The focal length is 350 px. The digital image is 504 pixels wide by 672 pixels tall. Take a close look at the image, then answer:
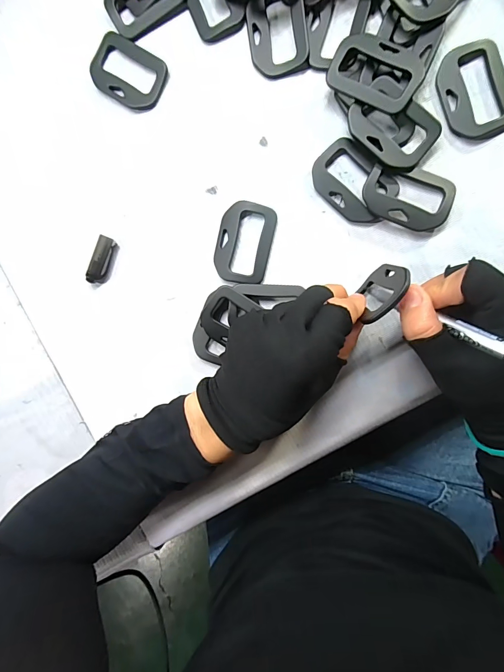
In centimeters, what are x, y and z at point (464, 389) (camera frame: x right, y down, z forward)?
(13.1, 3.3, 21.3)

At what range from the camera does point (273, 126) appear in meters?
0.263

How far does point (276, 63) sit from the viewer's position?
25.7 centimetres

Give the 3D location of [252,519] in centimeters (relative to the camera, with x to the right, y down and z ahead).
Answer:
(0.1, 20.6, 38.9)

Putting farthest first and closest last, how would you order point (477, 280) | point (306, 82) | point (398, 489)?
point (398, 489)
point (306, 82)
point (477, 280)

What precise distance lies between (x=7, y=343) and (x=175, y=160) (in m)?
0.213

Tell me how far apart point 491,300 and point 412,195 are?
10.7cm

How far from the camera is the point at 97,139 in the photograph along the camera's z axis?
28.2cm

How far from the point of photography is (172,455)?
0.225 m

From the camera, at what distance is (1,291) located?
0.298m

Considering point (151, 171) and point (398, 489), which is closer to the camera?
point (151, 171)

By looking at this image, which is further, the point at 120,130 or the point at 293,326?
the point at 120,130

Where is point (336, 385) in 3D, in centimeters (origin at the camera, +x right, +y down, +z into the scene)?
(6.5, 3.9, 26.8)

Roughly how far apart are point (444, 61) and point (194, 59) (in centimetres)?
18.0

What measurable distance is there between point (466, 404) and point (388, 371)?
0.057 m

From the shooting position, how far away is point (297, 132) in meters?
0.261

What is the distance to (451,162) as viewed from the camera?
0.245 meters

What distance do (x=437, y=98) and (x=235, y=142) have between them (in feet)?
0.477

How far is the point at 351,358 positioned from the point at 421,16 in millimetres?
234

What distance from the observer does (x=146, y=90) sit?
0.272 m

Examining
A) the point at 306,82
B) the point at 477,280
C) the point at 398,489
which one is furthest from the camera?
the point at 398,489

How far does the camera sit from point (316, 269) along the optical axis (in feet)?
0.876
